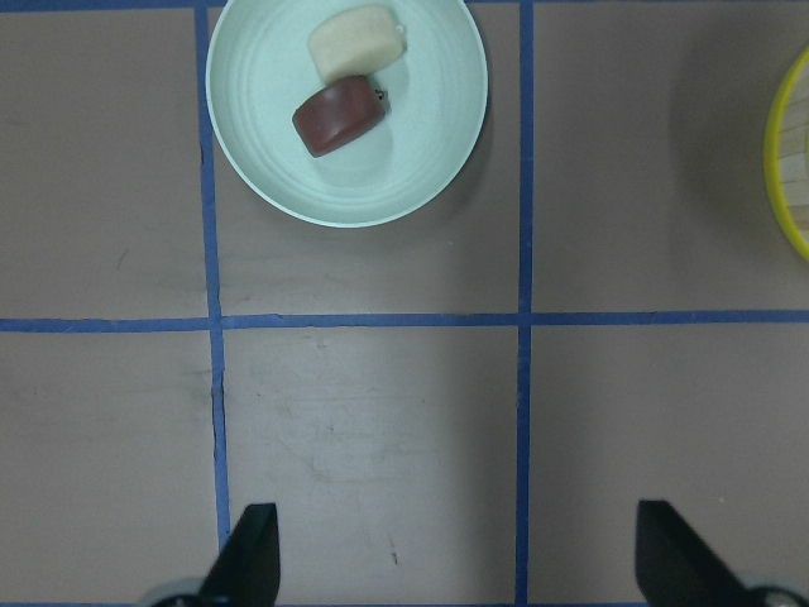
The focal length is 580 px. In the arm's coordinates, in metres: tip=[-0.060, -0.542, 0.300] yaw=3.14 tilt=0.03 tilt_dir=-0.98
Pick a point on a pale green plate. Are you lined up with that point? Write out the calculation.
Pale green plate: pixel (372, 182)
Spot straight below the gripper: (431, 348)
Offset right in the picture ≈ -0.043 m
Offset up in the picture ≈ 0.128 m
Picture right, in the arm's axes = (cos(yaw), sin(yaw)) = (cos(3.14), sin(3.14)) = (-1.000, 0.002)
Picture up, in the arm's axes = (-sin(yaw), cos(yaw)) = (-0.002, -1.000)
Move = offset right * picture right + offset up * picture up = -0.043 * (-1.000, 0.002) + 0.128 * (-0.002, -1.000) = (0.043, -0.128) m
New position = tip + move = (-0.060, -0.542) + (0.043, -0.128) = (-0.017, -0.670) m
Length of the move = sqrt(0.043^2 + (-0.128)^2) = 0.135 m
Lined up (within 0.02 m)? 0.135 >= 0.02, so no
